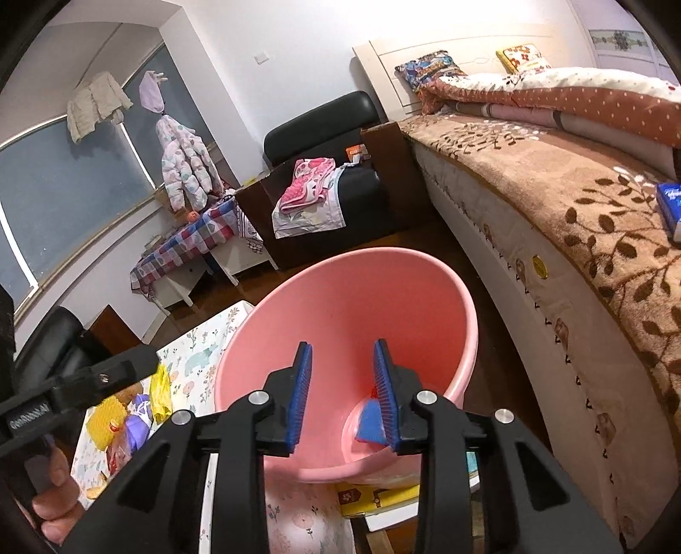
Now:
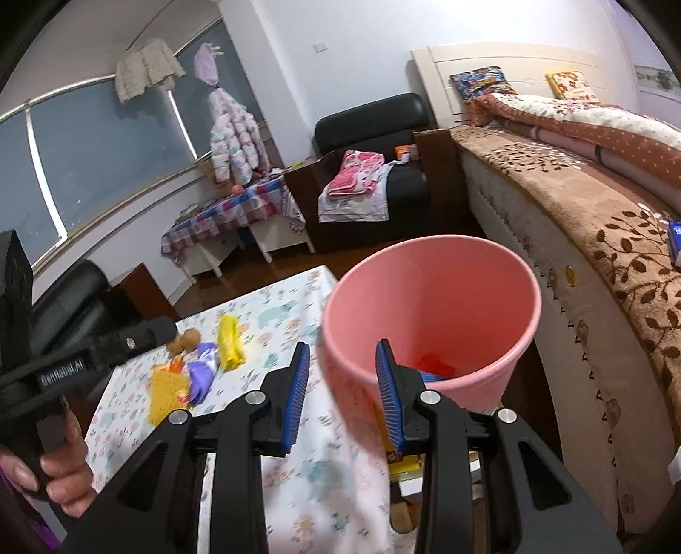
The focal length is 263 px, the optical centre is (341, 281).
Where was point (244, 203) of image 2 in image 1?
[201, 229]
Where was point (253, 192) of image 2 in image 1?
[209, 217]
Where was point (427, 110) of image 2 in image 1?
[376, 105]
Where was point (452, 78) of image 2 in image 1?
[398, 69]
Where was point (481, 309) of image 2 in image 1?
[419, 333]
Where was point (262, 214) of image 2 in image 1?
[220, 238]
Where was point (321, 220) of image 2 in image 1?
[278, 236]
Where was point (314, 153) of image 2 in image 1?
[266, 167]
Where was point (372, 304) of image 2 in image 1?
[285, 343]
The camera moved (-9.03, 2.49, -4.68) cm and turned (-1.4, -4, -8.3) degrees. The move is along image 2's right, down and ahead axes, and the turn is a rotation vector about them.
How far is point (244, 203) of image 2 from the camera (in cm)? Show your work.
Match in image 1: (201, 229)
Lens distortion: too large to triangulate
Depth ≈ 149.4 cm
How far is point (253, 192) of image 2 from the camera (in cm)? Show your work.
Match in image 1: (209, 217)
Lens distortion: too large to triangulate
Depth ≈ 146.1 cm
